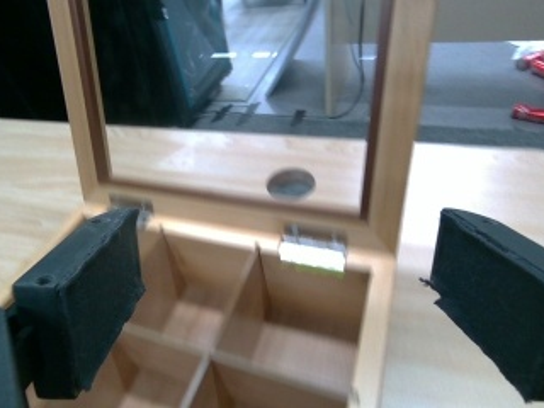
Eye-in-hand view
sensor-to-point (505, 28) distance: 127.0 cm
sensor-to-point (45, 68) distance: 133.2 cm
farther from lens, point (407, 118) or point (31, 58): point (31, 58)
point (405, 67)-to-point (536, 186) depth gap: 16.4 cm
camera depth of point (310, 332): 25.8 cm
